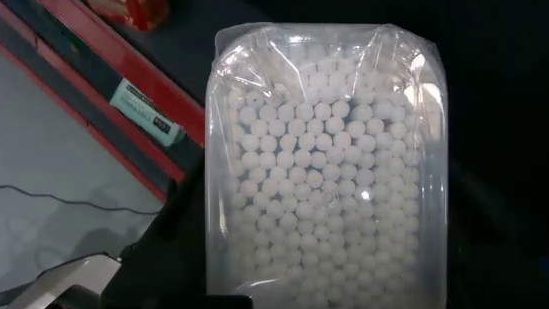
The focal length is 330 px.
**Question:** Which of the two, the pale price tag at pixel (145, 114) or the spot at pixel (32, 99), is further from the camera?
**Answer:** spot at pixel (32, 99)

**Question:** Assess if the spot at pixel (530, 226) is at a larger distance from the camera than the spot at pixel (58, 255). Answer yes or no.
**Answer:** no

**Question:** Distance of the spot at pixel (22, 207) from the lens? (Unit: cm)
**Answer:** 119

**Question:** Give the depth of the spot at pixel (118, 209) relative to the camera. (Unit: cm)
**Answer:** 121

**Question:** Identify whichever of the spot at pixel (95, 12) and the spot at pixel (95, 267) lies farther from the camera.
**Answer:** spot at pixel (95, 267)

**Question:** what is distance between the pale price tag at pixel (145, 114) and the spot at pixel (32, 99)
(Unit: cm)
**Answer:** 84

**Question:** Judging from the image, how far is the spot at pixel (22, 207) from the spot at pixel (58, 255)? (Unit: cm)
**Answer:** 22

